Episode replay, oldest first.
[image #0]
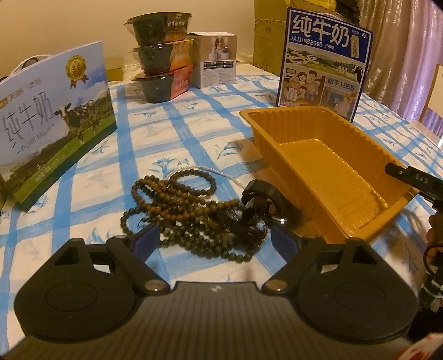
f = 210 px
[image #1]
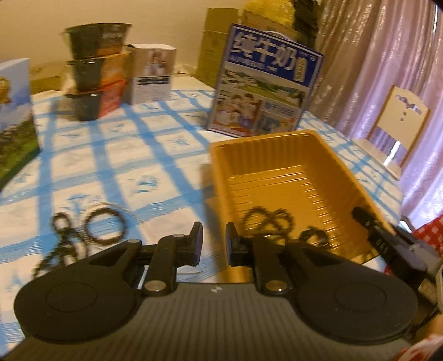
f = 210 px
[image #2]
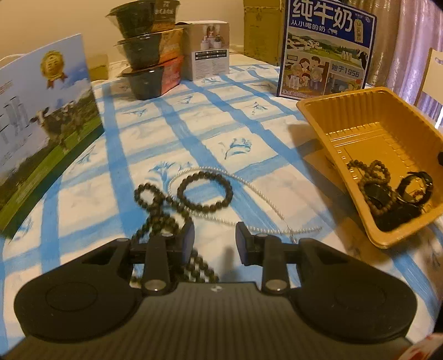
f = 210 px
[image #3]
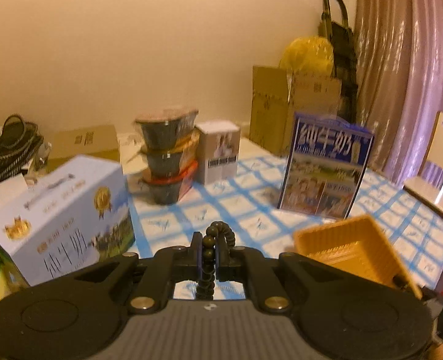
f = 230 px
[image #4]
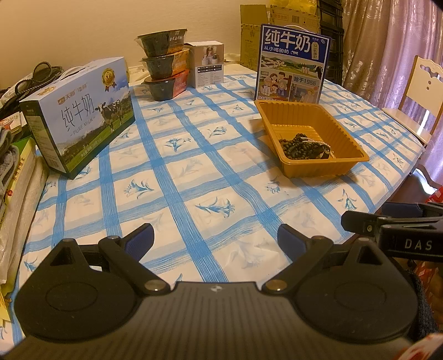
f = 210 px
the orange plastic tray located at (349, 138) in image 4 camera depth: 15.8 inches
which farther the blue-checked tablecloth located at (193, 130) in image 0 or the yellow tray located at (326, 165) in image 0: the blue-checked tablecloth
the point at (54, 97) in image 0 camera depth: 9.3 inches
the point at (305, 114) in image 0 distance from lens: 14.2 inches
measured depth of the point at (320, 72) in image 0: 16.5 inches
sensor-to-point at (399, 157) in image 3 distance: 55.0 inches
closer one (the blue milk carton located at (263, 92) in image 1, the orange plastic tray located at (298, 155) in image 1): the orange plastic tray
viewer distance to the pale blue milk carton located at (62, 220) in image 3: 10.7 inches
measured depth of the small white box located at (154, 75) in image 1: 21.5 inches
